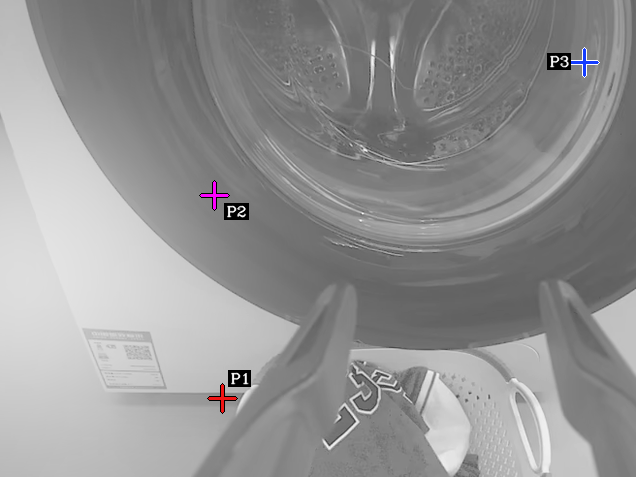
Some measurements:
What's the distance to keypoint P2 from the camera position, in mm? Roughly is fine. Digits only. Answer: 417
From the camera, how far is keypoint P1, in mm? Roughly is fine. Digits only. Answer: 597
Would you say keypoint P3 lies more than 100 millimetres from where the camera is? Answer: Yes
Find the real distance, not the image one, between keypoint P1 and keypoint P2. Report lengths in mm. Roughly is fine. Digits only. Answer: 289
